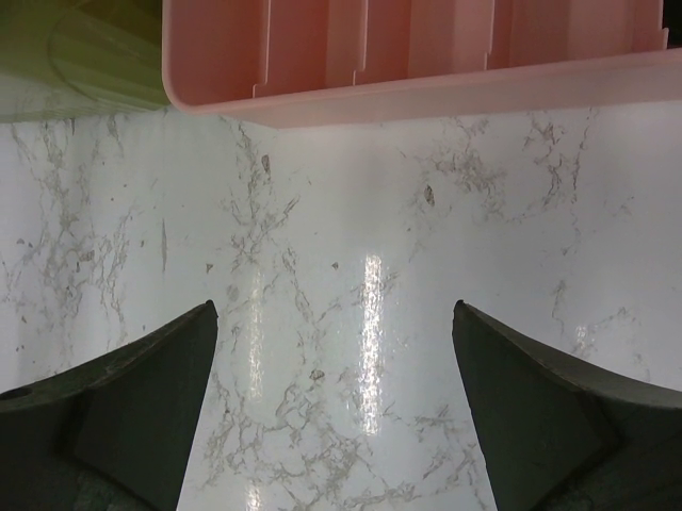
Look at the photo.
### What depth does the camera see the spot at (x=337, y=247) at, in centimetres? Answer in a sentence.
The range from the camera to the spot at (x=337, y=247) is 29.2 centimetres.

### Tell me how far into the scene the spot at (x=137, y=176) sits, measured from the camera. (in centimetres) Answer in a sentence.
In camera coordinates, the spot at (x=137, y=176) has a depth of 38.2 centimetres.

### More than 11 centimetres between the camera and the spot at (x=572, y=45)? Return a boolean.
True

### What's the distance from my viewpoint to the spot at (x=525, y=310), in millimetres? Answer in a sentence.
From the viewpoint of this photo, the spot at (x=525, y=310) is 239 millimetres away.

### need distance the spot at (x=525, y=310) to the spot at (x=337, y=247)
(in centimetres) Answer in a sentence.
The 3D distance between the spot at (x=525, y=310) and the spot at (x=337, y=247) comes to 12.7 centimetres.

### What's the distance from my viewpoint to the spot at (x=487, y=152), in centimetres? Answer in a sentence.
The z-distance from the camera to the spot at (x=487, y=152) is 24.4 centimetres.

